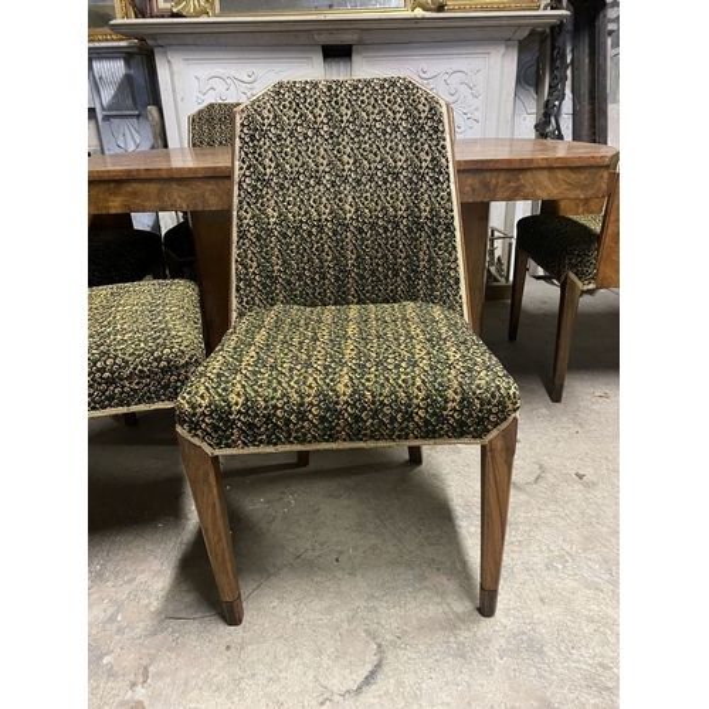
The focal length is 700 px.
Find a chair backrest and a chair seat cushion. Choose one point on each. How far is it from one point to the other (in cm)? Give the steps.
Chair backrest: at (345, 196), depth ~ 131.2 cm
Chair seat cushion: at (346, 379), depth ~ 104.4 cm
Difference in the image plane ~ 33.2 cm
Depth difference = 131.2 - 104.4 = 26.8 cm
Total distance = sqrt(difference in the image plane**2 + depth difference**2) = sqrt(33.2**2 + 26.8**2) = 42.7 cm
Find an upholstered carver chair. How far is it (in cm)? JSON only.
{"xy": [346, 302], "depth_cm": 135.3}
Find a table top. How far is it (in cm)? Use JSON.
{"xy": [462, 159], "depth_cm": 144.2}
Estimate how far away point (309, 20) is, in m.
2.38
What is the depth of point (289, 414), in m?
1.03
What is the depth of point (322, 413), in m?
1.03
